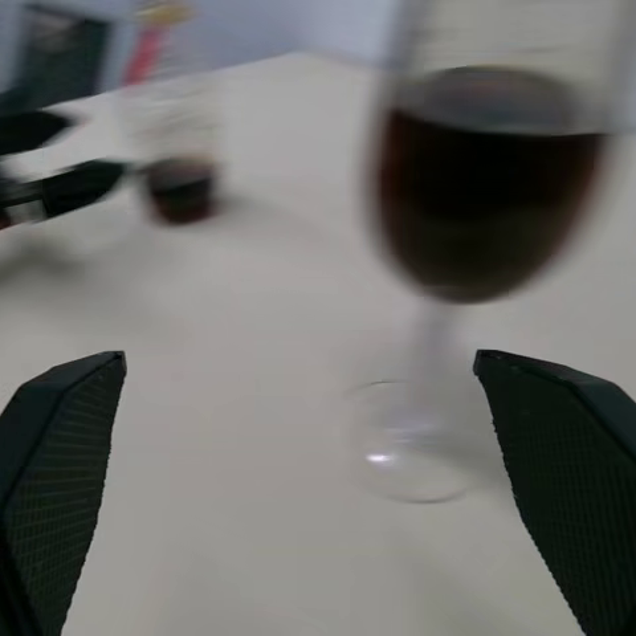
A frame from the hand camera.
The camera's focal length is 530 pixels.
Width-wise, the dark drink at x=179, y=184 comes in at 51 mm.
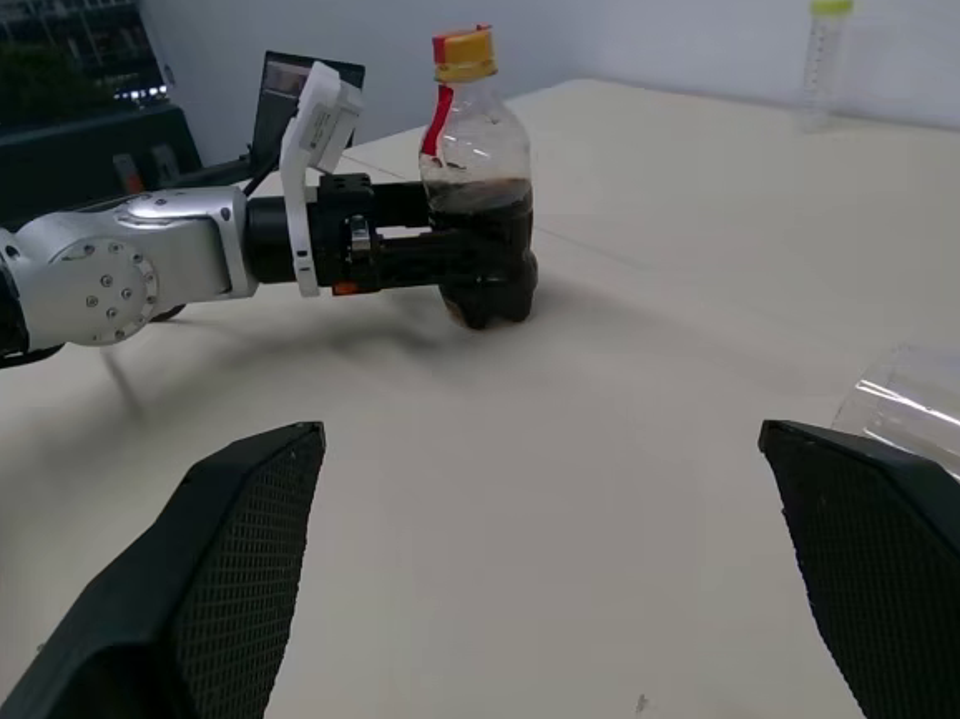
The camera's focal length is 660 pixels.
Width-wise, the yellow cap at x=464, y=57 comes in at 28 mm.
